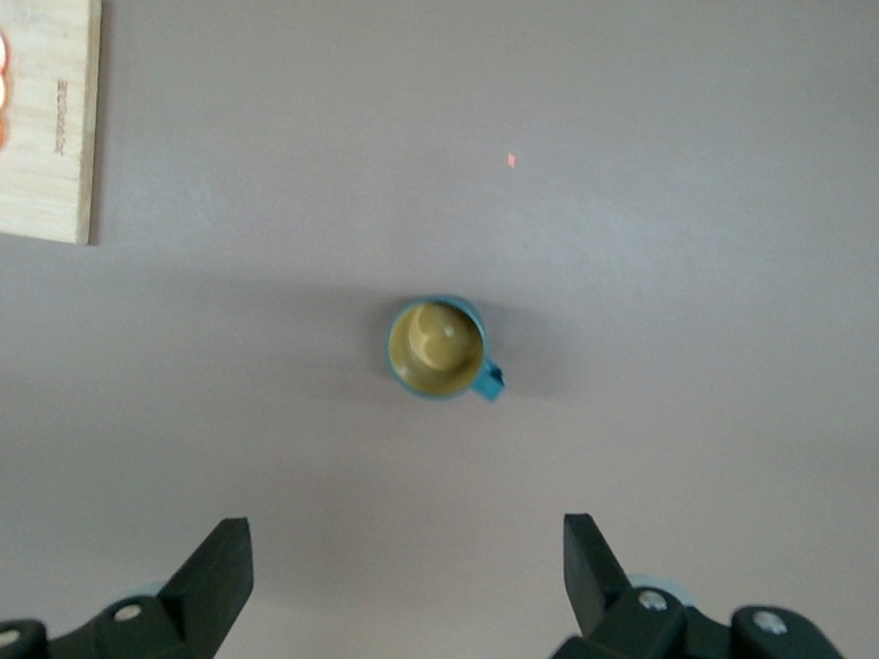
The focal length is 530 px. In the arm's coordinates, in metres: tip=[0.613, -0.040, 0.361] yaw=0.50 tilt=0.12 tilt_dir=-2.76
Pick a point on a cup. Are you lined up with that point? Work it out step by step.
Cup: at (437, 343)
Going straight down, the gripper lands at: (471, 358)
Gap right in the image ≈ -0.033 m
Gap up in the image ≈ 0.013 m
Image right, in the arm's axes = (cos(yaw), sin(yaw)) = (cos(0.50), sin(0.50)) = (0.878, 0.479)
Image up, in the arm's axes = (-sin(yaw), cos(yaw)) = (-0.479, 0.878)
Move = gap right · image right + gap up · image up = -0.033 · (0.878, 0.479) + 0.013 · (-0.479, 0.878) = (-0.035, -0.004) m
New position = tip + move = (0.613, -0.040) + (-0.035, -0.004) = (0.578, -0.044) m
Length of the move = √((-0.035)² + (-0.004)²) = 0.035 m
Lined up (within 0.02 m)? 0.035 ≥ 0.02, so no
